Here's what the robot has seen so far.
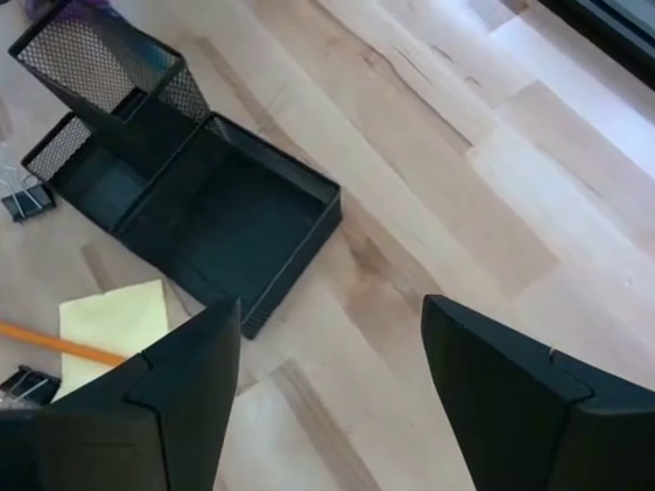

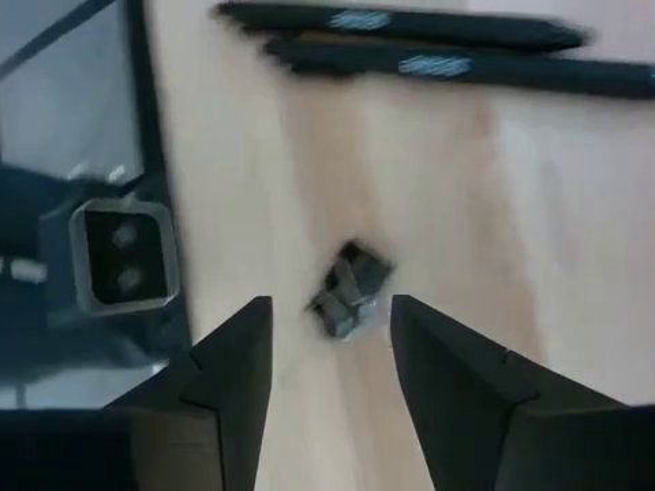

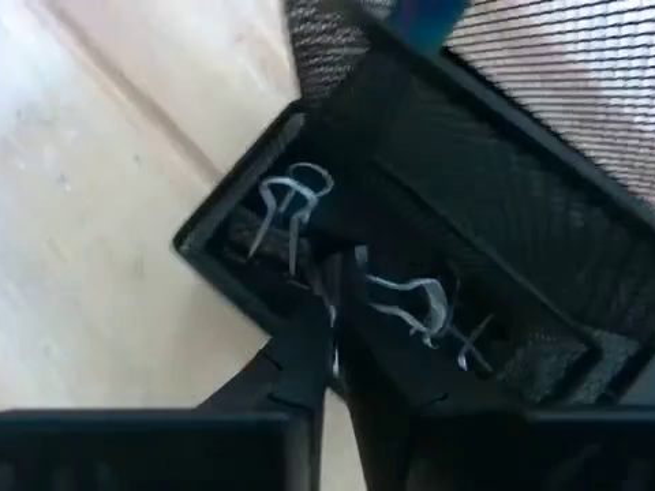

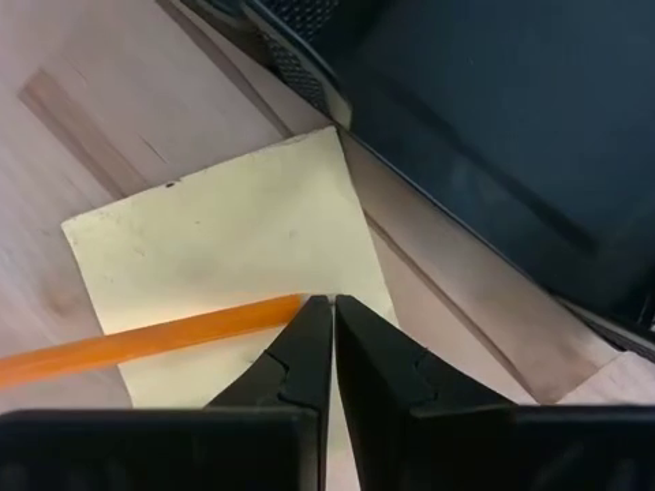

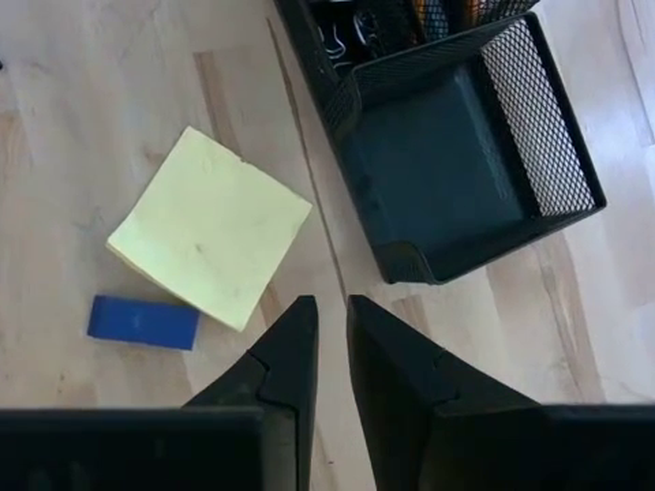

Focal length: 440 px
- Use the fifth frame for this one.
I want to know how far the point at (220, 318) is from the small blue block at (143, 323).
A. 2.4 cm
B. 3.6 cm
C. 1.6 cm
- B.
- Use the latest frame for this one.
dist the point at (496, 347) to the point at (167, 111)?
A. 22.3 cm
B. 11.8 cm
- A.
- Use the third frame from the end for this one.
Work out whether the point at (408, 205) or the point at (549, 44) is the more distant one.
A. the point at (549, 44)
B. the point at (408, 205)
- A.
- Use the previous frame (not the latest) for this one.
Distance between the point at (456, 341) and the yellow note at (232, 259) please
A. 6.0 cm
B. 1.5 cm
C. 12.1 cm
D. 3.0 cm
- A.
